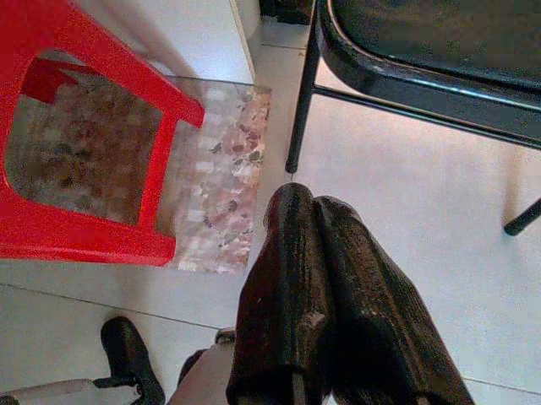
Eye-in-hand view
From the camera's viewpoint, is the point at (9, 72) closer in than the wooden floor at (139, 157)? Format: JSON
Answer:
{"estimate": null}
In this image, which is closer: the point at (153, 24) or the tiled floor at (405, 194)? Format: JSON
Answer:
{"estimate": "point at (153, 24)"}
